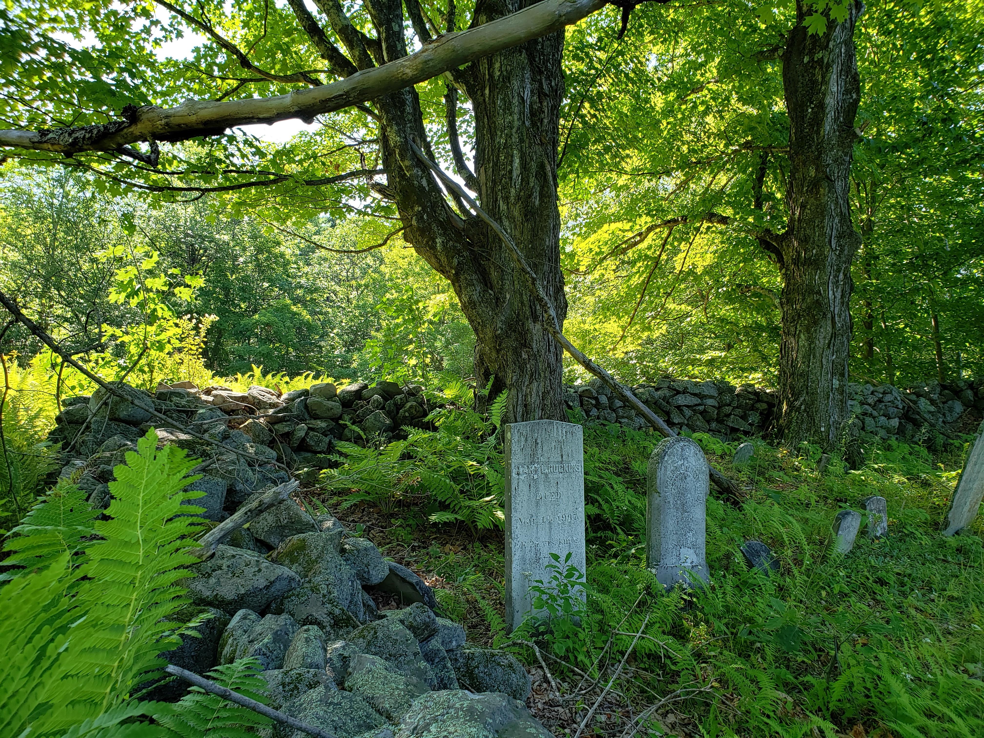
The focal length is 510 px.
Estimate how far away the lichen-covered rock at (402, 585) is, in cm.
308.2
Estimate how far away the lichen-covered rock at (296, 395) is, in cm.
659.8
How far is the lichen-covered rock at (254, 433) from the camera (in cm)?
564.5
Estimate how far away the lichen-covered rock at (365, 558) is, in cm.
294.7
